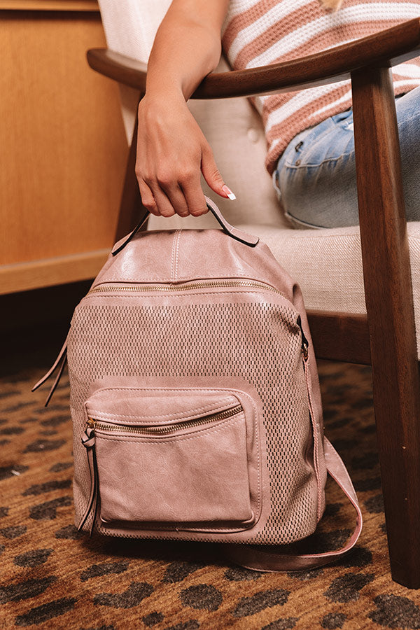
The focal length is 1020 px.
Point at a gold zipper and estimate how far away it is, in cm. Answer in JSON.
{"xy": [183, 285], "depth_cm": 103.6}
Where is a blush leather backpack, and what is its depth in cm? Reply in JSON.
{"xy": [199, 398], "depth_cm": 101.1}
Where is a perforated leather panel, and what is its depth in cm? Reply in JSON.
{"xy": [207, 352], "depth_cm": 101.7}
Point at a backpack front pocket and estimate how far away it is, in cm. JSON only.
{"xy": [175, 458], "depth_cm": 101.7}
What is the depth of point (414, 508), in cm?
100.0
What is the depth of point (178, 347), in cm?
102.7
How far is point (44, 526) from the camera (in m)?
1.185
